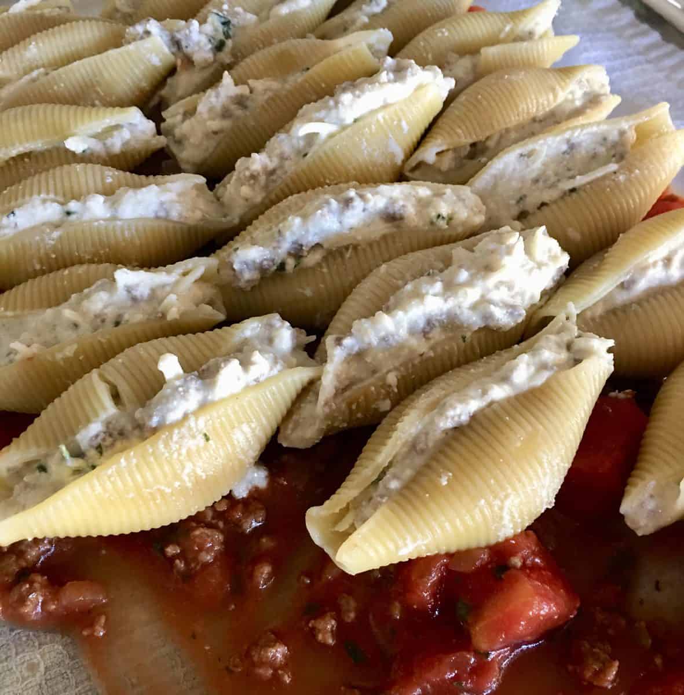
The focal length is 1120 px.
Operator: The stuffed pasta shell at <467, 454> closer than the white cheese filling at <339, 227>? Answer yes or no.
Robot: Yes.
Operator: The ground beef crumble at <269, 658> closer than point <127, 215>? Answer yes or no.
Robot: Yes.
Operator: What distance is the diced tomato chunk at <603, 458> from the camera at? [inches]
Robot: 7.6 inches.
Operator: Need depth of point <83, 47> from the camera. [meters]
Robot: 0.272 meters.
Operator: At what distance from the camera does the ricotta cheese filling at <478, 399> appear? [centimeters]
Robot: 18.5 centimeters.
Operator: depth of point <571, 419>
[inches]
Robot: 7.3 inches.
